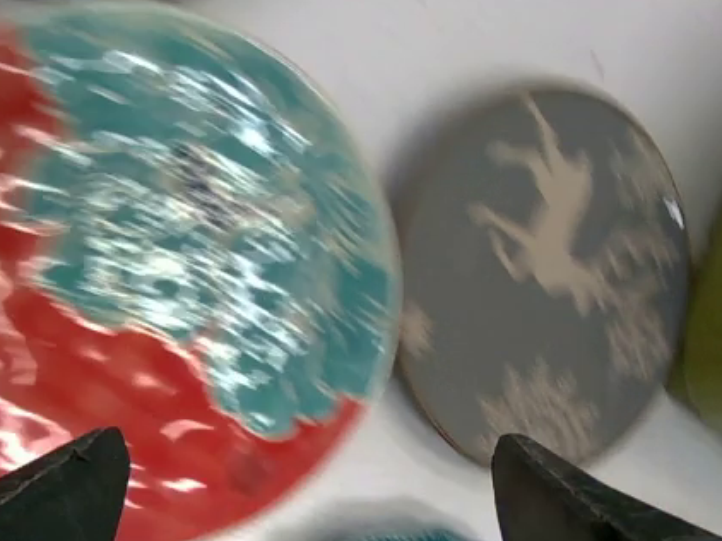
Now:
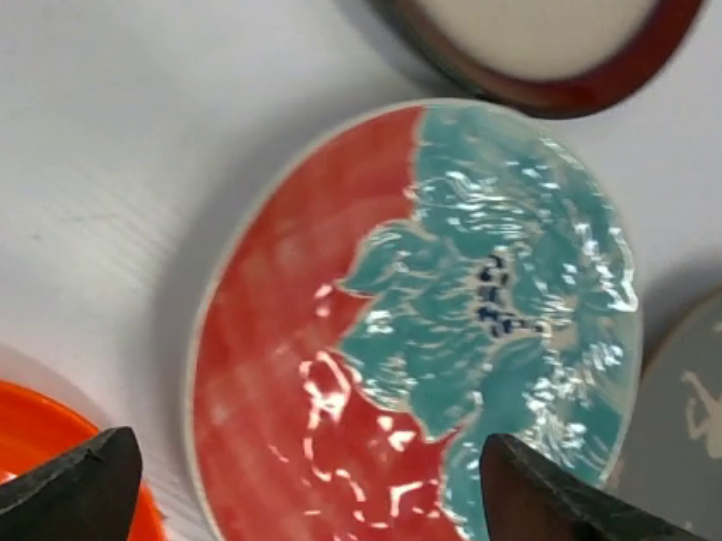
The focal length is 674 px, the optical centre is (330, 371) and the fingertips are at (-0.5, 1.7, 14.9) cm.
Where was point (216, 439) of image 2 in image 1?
out of view
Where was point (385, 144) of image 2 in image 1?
out of view
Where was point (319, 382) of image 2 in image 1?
[22, 319]
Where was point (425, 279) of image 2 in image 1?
[103, 190]
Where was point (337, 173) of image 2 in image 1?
out of view
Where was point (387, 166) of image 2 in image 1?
[0, 88]
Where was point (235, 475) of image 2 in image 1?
out of view
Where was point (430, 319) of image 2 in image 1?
[129, 230]
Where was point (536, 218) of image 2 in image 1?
[207, 99]
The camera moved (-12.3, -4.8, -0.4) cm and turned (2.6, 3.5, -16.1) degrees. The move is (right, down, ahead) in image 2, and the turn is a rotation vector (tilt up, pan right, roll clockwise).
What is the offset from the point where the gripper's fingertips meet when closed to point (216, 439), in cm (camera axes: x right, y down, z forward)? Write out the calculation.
Match in image 1: out of view, so can't triangulate
Depth ~ 23.4 cm
Right of the camera = (x - centre x) * depth / focal length = (216 - 330) * 23.4 / 674 = -4.0 cm
Down from the camera = (y - centre y) * depth / focal length = (439 - 371) * 23.4 / 674 = 2.4 cm
From the fingertips = (right, down, depth) - fingertips = (-4.0, 2.4, 23.4) - (-0.5, 1.7, 14.9) = (-3.5, 0.7, 8.5) cm
If I closed now, would that point be between the fingertips? no
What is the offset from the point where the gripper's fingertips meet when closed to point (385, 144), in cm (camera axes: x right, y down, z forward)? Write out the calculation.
Match in image 1: out of view, so can't triangulate
Depth ~ 24.1 cm
Right of the camera = (x - centre x) * depth / focal length = (385 - 330) * 24.1 / 674 = 2.0 cm
Down from the camera = (y - centre y) * depth / focal length = (144 - 371) * 24.1 / 674 = -8.1 cm
From the fingertips = (right, down, depth) - fingertips = (2.0, -8.1, 24.1) - (-0.5, 1.7, 14.9) = (2.5, -9.8, 9.2) cm
If I closed now, would that point be between the fingertips? no
